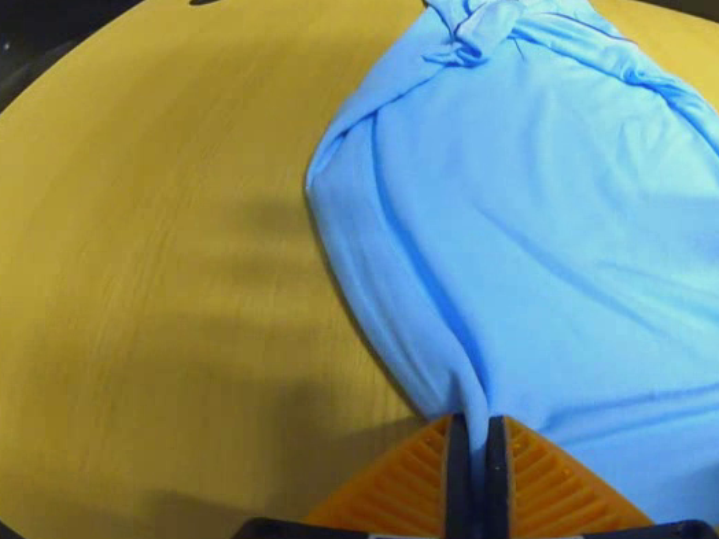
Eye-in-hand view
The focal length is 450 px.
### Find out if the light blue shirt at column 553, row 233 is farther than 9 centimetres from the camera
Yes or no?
yes

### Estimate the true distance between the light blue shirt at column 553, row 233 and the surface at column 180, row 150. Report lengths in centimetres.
Looks like 22.7 centimetres.

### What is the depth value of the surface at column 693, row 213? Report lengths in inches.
The depth is 7.5 inches.

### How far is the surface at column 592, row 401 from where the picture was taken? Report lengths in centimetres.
Roughly 14.4 centimetres.

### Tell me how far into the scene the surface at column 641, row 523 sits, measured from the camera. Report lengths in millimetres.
Looks like 68 millimetres.

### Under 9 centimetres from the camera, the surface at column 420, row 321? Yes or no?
no

